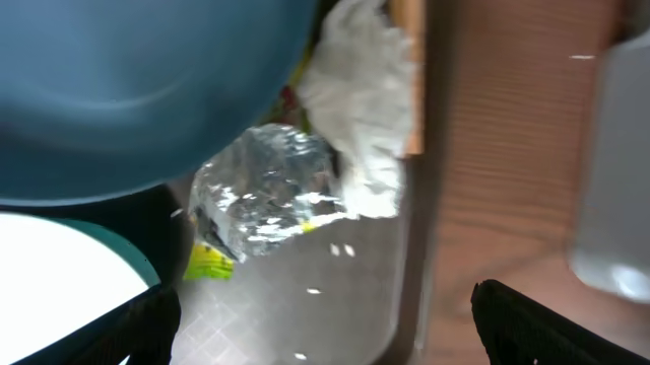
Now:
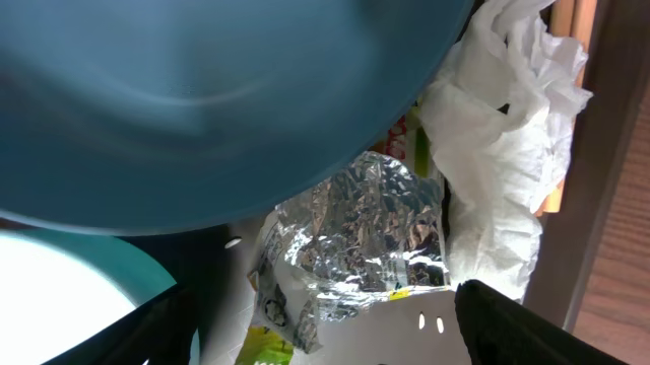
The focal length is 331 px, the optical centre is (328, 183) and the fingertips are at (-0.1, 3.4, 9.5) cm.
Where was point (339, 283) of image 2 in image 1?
[264, 226]
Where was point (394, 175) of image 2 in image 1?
[292, 141]
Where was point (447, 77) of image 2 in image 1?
[314, 64]
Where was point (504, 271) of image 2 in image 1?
[380, 196]
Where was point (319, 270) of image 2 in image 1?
[247, 218]
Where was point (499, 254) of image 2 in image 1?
[374, 186]
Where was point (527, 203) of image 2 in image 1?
[390, 147]
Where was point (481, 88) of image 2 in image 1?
[339, 71]
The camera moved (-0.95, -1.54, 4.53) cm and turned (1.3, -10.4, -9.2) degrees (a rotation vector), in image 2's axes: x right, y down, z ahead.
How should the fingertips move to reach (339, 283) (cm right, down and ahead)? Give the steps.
Same point in image 1: (264, 226)
Lens distortion: small
With the camera's turn undone = (264, 226) rotated by (-1.3, 10.4, 9.2) degrees = (318, 227)
Disparity in y = 227 - 283 = -56 px
Pixels from centre = 227 - 183 = 44 px
Depth = (focal length * move down - pixels from centre * move ahead) / disparity = (331 * (-1.54) - 44 * 4.53) / (-56) = (-509.74 - 199.32) / (-56) = -709.06 / (-56) = 12.7 cm
Right of the camera = (x - centre x) * depth / focal length = (339 - 328) * 12.7 / 331 = 0.4 cm
Down from the camera = (y - centre y) * depth / focal length = (283 - 183) * 12.7 / 331 = 3.8 cm
Offset = (right, down, depth) - fingertips = (0.4, 3.8, 12.7) - (-0.1, 3.4, 9.5) = (0.5, 0.4, 3.2) cm
Between the fingers? no
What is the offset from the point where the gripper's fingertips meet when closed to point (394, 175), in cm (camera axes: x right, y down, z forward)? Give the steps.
Same point in image 1: (292, 141)
Lens distortion: small
With the camera's turn undone = (292, 141) rotated by (-1.3, 10.4, 9.2) degrees = (359, 148)
Disparity in x = 359 - 394 = -35 px
Pixels from centre = 359 - 328 = 31 px
Depth = (focal length * move right - pixels from centre * move ahead) / disparity = (331 * (-0.95) - 31 * 4.53) / (-35) = (-314.45 - 140.43) / (-35) = -454.88 / (-35) = 13.0 cm
Right of the camera = (x - centre x) * depth / focal length = (394 - 328) * 13.0 / 331 = 2.6 cm
Down from the camera = (y - centre y) * depth / focal length = (175 - 183) * 13.0 / 331 = -0.3 cm
Offset = (right, down, depth) - fingertips = (2.6, -0.3, 13.0) - (-0.1, 3.4, 9.5) = (2.7, -3.7, 3.5) cm
Between the fingers? no
